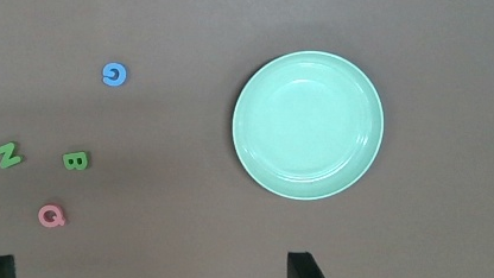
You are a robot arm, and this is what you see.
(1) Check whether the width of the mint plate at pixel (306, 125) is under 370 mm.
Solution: Yes.
